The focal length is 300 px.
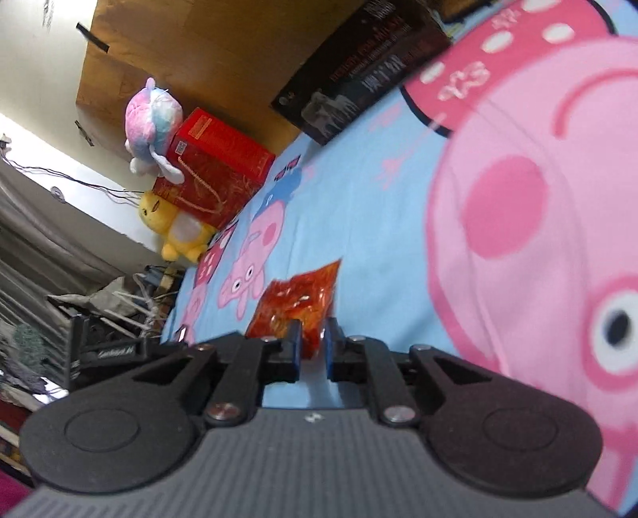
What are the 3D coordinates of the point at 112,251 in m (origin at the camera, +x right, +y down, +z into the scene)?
(-0.743, -0.020, 0.919)

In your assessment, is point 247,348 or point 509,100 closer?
point 247,348

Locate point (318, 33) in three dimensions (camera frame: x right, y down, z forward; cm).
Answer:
(0.9, -34.8, 36.6)

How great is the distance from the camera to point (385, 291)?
144 mm

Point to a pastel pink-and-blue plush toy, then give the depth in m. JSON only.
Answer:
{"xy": [149, 127], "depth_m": 0.433}

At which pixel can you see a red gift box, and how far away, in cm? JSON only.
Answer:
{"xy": [217, 167], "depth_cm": 51.6}

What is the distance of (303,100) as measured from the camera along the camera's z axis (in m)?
0.29

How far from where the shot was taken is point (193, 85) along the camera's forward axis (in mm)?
478

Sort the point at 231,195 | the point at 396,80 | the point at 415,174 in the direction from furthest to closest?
the point at 231,195 > the point at 396,80 > the point at 415,174

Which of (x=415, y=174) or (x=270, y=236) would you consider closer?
(x=415, y=174)

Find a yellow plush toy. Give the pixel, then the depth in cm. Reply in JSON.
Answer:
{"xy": [177, 231], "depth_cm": 65.5}

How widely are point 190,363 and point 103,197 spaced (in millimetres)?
973

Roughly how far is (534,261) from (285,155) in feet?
1.54

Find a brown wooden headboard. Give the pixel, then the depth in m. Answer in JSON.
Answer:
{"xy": [159, 51], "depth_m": 0.407}

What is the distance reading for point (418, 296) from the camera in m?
0.12

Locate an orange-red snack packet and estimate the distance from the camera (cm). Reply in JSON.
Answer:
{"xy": [297, 305], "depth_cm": 17.0}

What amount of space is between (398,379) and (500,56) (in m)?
0.20

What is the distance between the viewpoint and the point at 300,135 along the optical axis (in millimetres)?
499

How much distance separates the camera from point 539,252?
8.3 cm

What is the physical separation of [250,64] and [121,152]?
49.1cm

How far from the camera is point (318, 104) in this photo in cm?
29.6

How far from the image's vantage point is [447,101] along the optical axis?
6.51 inches
